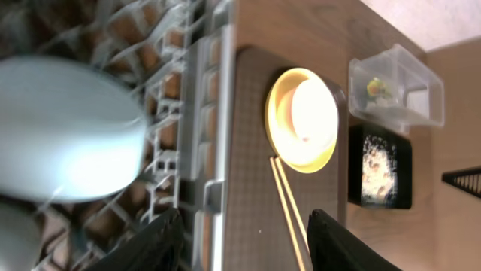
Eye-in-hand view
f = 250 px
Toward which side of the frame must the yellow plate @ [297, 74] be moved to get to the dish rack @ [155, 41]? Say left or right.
left
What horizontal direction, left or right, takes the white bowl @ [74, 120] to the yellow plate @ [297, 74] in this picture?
right
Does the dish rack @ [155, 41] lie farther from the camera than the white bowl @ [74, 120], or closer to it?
farther
